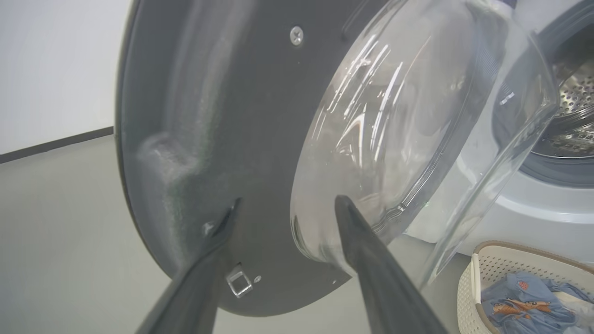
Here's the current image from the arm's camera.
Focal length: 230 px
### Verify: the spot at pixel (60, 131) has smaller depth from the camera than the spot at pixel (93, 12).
Nope

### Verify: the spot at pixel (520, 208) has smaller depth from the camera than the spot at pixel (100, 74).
Yep

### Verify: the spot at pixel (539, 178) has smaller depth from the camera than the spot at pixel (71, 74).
Yep

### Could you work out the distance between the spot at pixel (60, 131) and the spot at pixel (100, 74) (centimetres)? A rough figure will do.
41

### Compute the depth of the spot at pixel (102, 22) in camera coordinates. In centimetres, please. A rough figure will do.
103

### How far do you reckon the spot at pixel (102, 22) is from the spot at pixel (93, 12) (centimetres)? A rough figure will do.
5

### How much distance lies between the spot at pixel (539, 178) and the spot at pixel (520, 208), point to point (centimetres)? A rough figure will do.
8

